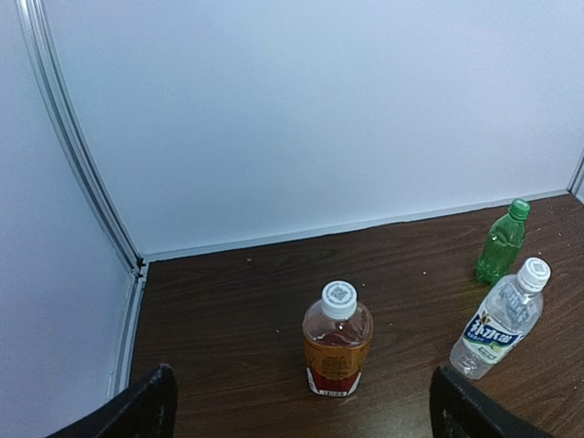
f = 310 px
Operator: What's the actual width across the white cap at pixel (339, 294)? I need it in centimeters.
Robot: 2.9
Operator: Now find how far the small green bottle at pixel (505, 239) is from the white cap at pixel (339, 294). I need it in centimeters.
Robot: 31.3
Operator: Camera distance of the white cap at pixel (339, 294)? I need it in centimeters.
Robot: 25.5
